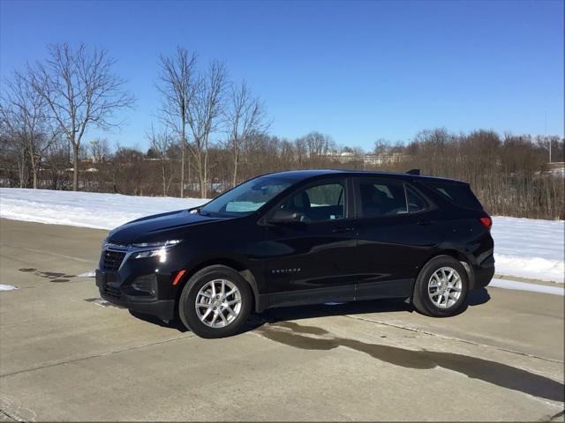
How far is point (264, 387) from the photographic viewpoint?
4.02 meters

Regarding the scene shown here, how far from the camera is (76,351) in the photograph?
4.86 metres

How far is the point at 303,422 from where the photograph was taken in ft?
11.3

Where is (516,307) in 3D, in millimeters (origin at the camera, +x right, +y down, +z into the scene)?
(2972, 1219, 6543)

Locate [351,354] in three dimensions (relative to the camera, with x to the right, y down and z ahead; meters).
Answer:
(0.64, 1.33, 4.77)

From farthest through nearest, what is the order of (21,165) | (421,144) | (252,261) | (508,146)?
1. (21,165)
2. (421,144)
3. (508,146)
4. (252,261)

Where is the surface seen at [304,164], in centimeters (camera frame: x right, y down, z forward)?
(158, -344, 3750)

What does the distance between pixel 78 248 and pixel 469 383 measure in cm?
919

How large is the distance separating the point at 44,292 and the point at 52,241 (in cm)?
538

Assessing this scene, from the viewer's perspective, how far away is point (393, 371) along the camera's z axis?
4.38m

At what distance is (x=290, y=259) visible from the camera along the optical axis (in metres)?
5.36

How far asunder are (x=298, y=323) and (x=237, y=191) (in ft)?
5.86

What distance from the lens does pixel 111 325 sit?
223 inches

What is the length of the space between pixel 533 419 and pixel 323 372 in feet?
5.24

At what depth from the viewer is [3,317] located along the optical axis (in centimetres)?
596

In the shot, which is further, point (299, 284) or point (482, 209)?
point (482, 209)

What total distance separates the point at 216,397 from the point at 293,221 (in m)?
2.12

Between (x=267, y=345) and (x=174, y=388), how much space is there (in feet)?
4.00

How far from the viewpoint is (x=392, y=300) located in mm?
6941

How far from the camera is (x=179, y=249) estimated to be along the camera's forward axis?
5.00 meters

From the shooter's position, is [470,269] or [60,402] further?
[470,269]

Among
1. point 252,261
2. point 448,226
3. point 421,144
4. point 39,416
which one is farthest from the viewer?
point 421,144

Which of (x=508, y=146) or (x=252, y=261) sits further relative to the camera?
(x=508, y=146)
